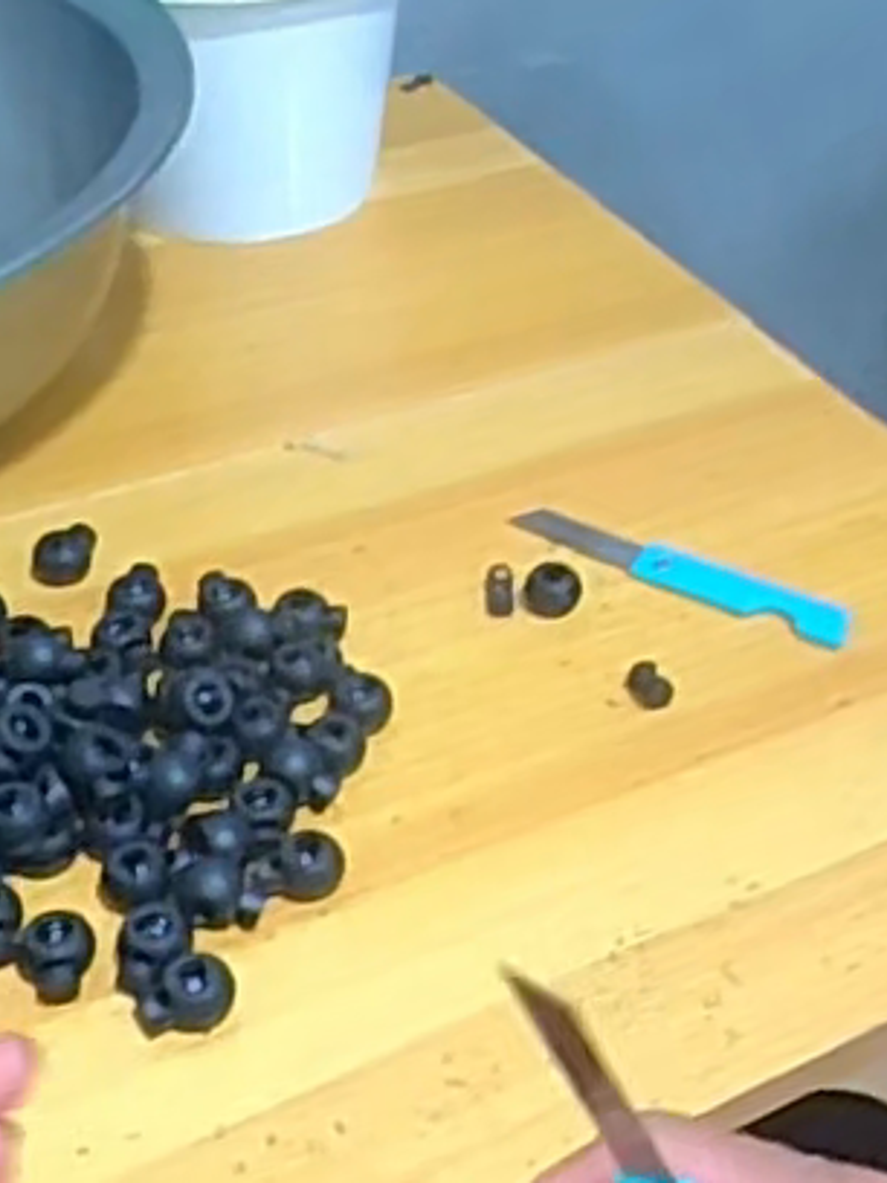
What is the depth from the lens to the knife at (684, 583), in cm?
53.3
